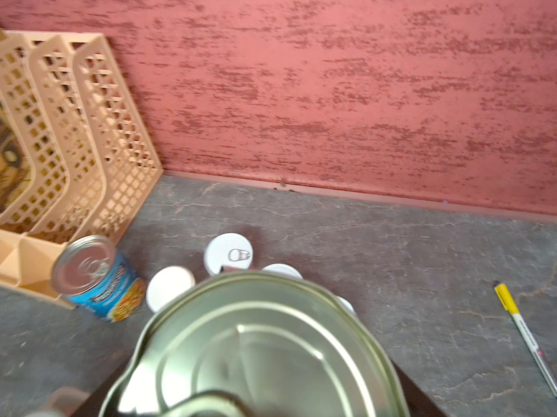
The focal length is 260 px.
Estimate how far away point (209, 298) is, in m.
0.083
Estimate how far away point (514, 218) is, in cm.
47.3
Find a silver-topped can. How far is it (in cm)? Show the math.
Pixel: (261, 357)
Edge pixels: (131, 358), (388, 358)
Size in the image = 388 - 131 = 257 px
Actual size ~ 7.5 cm
Distance = focal length * actual size / size in the image = 260 * 7.5 / 257 = 7.6 cm
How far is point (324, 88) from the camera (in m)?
0.417
